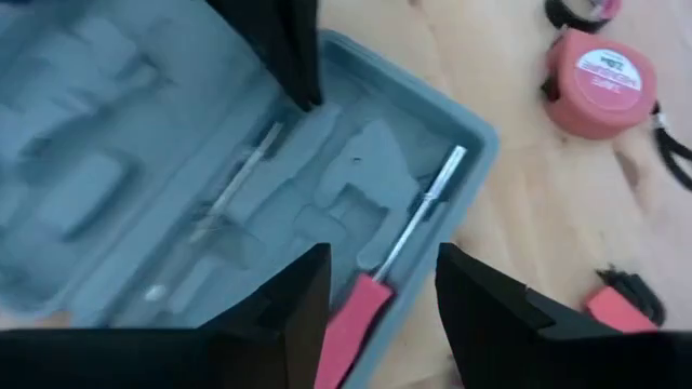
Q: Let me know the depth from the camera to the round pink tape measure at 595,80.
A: 21.0 cm.
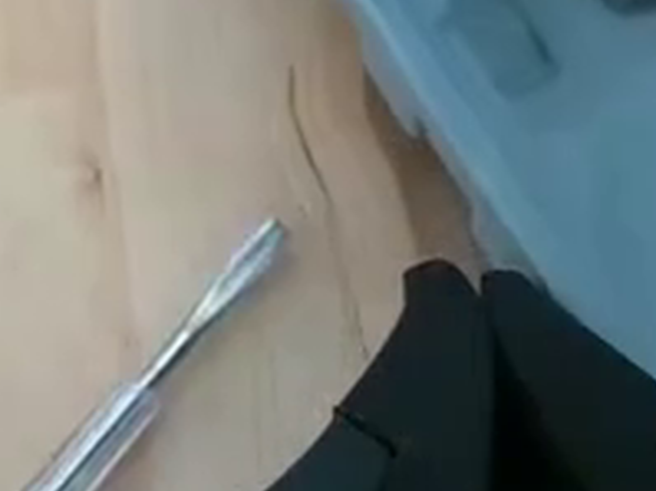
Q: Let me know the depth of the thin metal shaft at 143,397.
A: 12.7 cm.
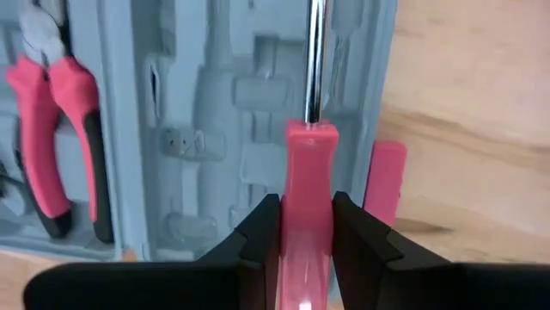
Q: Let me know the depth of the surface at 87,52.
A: 13.9 cm.
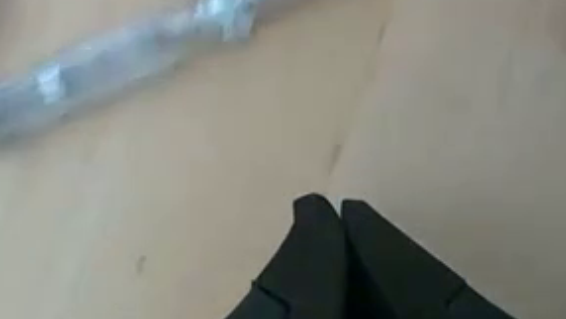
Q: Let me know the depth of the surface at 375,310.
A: 8.0 cm.
